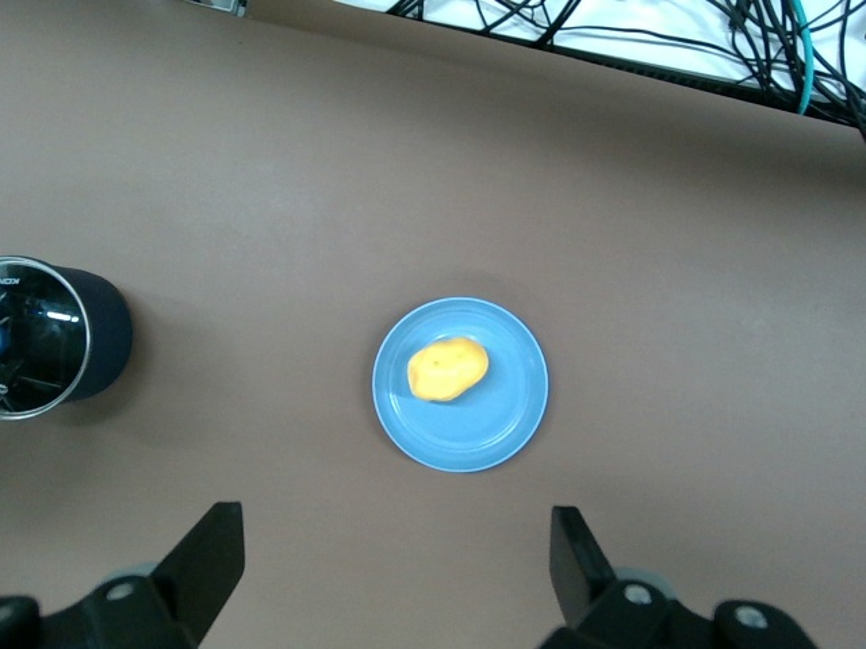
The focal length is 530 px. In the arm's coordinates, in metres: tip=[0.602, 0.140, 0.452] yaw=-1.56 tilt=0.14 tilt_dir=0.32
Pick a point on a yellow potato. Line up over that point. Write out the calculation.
Yellow potato: pixel (447, 368)
Spot straight below the gripper: (440, 389)
Gap right in the picture ≈ 0.007 m
Gap up in the picture ≈ 0.023 m
Picture right, in the arm's axes = (cos(yaw), sin(yaw)) = (cos(-1.56), sin(-1.56)) = (0.011, -1.000)
Picture up, in the arm's axes = (-sin(yaw), cos(yaw)) = (1.000, 0.011)
Move = gap right · picture right + gap up · picture up = 0.007 · (0.011, -1.000) + 0.023 · (1.000, 0.011) = (0.023, -0.007) m
New position = tip + move = (0.602, 0.140) + (0.023, -0.007) = (0.625, 0.133) m
Length of the move = √(0.023² + (-0.007)²) = 0.024 m
Lined up before moving (within 0.02 m)? 0.024 ≥ 0.02, so no
